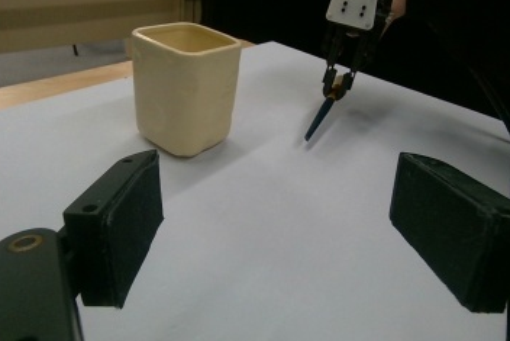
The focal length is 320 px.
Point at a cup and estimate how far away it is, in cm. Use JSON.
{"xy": [186, 55], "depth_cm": 25.9}
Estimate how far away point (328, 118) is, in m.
0.45
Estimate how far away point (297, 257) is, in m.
0.25
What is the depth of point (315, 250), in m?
0.26
